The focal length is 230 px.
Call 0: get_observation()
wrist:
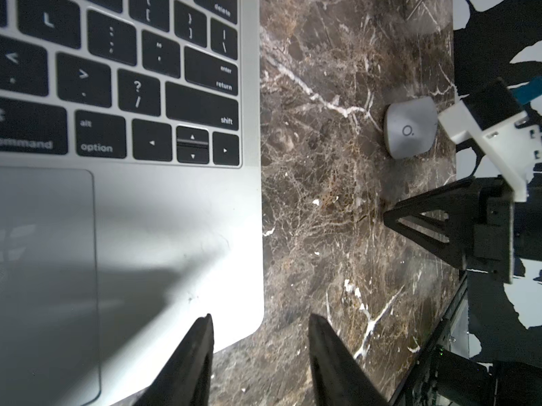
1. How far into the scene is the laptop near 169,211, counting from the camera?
10.6 cm.
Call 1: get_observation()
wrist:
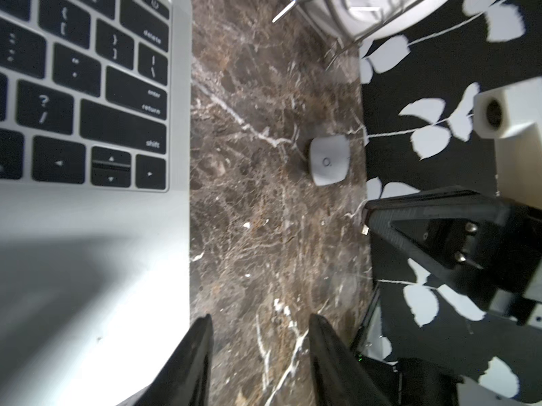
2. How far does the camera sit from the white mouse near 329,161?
30.0 cm.
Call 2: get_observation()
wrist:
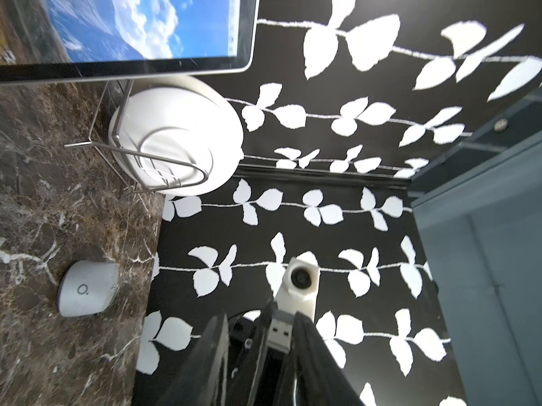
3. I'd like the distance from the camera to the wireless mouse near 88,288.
27.1 cm.
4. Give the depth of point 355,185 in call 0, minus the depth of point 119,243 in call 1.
13.0 cm.
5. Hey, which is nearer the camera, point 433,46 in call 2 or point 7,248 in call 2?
Point 7,248 in call 2.
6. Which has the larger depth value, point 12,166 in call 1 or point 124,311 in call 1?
Point 124,311 in call 1.
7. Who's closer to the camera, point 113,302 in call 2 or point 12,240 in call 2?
Point 12,240 in call 2.
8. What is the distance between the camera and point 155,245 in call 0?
10.3 cm.
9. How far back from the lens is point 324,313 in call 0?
20.7 cm.
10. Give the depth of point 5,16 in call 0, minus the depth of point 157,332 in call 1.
-5.4 cm.
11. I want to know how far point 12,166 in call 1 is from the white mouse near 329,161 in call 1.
28.3 cm.
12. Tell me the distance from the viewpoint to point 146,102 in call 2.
28.8 cm.
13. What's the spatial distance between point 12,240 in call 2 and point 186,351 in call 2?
54.6 cm.
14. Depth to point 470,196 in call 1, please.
15.4 cm.
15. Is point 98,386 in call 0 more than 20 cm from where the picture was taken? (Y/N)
N.
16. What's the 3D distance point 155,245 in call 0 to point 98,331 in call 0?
3.7 cm.
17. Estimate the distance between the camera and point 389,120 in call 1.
63.1 cm.
